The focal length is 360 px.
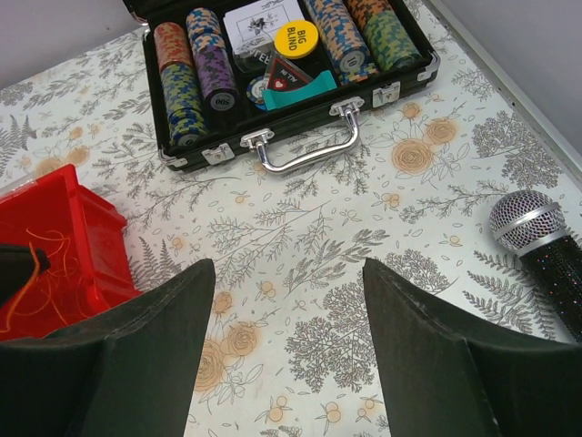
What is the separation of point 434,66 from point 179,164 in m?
0.273

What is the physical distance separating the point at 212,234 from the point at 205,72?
0.176 metres

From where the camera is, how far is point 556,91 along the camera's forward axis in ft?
1.150

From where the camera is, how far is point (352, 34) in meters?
0.366

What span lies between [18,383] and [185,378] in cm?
6.9

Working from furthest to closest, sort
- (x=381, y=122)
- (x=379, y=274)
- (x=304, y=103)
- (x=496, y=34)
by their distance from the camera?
1. (x=496, y=34)
2. (x=381, y=122)
3. (x=304, y=103)
4. (x=379, y=274)

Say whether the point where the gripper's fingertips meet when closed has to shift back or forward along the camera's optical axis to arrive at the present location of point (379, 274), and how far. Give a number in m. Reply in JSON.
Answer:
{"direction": "back", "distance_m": 0.024}

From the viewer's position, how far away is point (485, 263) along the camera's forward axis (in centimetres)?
30.5

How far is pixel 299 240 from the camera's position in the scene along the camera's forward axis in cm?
34.4

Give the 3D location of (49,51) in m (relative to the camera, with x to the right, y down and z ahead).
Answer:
(-0.340, -0.240, 0.497)

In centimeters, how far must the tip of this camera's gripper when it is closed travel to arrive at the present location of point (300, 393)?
19.0

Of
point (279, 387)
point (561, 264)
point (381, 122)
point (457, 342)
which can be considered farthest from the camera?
point (381, 122)

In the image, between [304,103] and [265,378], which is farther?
[304,103]

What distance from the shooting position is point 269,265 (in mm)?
340

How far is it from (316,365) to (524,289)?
183 millimetres

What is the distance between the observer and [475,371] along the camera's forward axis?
60 millimetres

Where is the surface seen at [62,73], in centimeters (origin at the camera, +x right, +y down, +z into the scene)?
(-32.4, -21.1, 50.0)

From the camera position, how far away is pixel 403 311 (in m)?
0.099

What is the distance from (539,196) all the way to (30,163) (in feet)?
1.814

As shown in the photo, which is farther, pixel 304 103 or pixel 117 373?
pixel 304 103

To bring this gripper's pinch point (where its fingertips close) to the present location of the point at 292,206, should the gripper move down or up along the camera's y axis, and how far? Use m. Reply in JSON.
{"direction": "up", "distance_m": 0.035}

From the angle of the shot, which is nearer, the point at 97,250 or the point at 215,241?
the point at 97,250

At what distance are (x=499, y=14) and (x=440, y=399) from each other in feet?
1.488

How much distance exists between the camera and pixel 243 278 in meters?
0.340

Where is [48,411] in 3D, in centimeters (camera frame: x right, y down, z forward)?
(-3.7, 2.9, 5.5)

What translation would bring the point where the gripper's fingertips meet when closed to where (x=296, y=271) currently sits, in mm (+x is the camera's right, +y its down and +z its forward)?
(6, 27, 184)

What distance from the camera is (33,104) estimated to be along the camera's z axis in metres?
0.487
